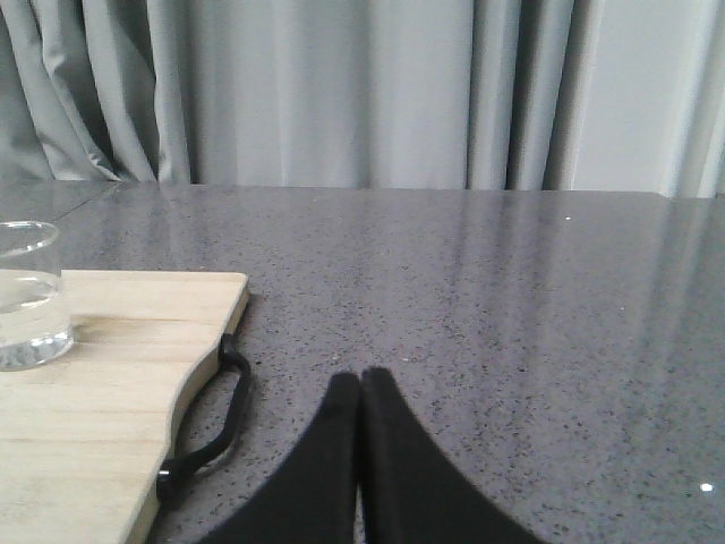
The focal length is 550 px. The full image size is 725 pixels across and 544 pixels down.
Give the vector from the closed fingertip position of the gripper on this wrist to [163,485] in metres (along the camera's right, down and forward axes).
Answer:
(-0.076, 0.051, 0.089)

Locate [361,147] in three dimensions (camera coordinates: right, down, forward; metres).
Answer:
(-0.006, -0.140, 0.695)

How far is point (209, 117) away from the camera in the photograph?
692mm

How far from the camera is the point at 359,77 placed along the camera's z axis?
2.179 ft

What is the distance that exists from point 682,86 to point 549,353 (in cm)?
48.8

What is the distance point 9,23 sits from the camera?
24.13 inches

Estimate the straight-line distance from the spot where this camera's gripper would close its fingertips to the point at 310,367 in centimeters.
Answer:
19.6

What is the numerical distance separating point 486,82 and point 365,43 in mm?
149

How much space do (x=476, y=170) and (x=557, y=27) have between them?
18.2cm

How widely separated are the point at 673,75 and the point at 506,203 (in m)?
0.247

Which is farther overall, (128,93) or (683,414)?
(128,93)

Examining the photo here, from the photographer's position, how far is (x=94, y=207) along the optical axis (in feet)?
1.919

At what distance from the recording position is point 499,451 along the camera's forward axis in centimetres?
24.9

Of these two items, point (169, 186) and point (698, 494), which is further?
point (169, 186)

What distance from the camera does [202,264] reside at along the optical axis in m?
0.449

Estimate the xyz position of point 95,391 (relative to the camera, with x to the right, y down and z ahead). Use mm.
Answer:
(-123, 60, 254)

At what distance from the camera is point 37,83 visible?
25.21 inches

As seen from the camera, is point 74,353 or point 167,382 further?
point 74,353

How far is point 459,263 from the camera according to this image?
1.518 ft

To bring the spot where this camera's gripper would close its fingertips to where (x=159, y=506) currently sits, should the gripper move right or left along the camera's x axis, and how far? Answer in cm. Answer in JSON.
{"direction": "left", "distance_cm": 7.7}

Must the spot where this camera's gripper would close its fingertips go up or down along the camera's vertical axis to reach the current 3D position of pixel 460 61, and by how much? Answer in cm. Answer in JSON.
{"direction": "up", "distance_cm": 25.9}

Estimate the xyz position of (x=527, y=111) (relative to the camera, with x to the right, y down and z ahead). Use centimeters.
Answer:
(19.6, -18.1, 67.9)

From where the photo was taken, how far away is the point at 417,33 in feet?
2.100

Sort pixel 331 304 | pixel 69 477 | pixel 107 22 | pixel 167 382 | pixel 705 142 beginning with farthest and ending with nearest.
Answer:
pixel 705 142, pixel 107 22, pixel 331 304, pixel 167 382, pixel 69 477

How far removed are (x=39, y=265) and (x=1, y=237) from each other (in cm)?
2.2

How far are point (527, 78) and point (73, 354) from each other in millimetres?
580

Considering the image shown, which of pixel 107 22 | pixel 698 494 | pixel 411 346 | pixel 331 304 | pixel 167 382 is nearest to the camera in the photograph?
pixel 698 494
